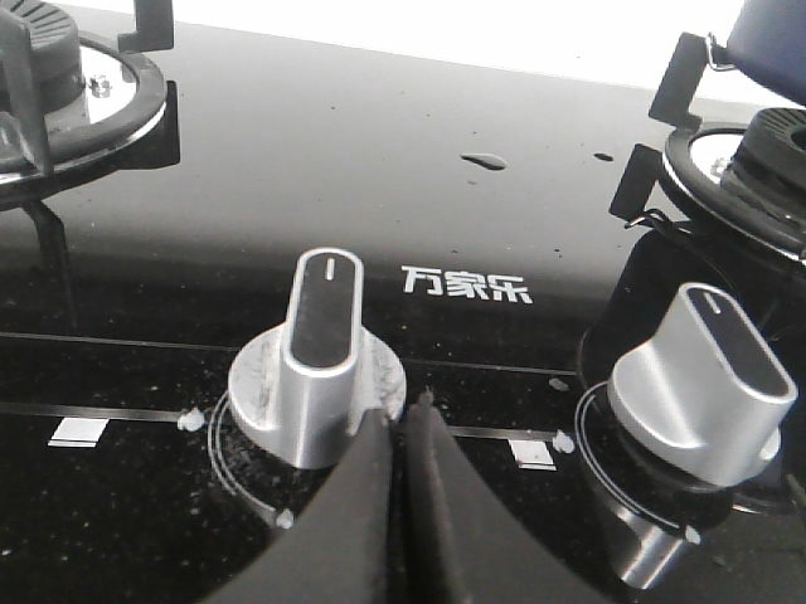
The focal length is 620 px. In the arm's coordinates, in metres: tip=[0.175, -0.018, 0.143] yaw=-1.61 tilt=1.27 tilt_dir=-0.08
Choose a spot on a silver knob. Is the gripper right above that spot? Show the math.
Silver knob: pixel (321, 365)
Spot straight below the gripper: (373, 554)
Gap right in the picture: about -0.018 m
Gap up in the picture: about 0.016 m
Picture right, in the arm's axes = (cos(yaw), sin(yaw)) = (cos(-1.61), sin(-1.61)) = (-0.039, -0.999)
Picture up, in the arm's axes = (-sin(yaw), cos(yaw)) = (0.999, -0.039)
Move = gap right * picture right + gap up * picture up = -0.018 * (-0.039, -0.999) + 0.016 * (0.999, -0.039) = (0.017, 0.017) m
New position = tip + move = (0.175, -0.018) + (0.017, 0.017) = (0.192, -0.001) m
Distance to move = sqrt(0.017^2 + 0.017^2) = 0.024 m
Lined up (within 0.02 m)? 0.024 >= 0.02, so no
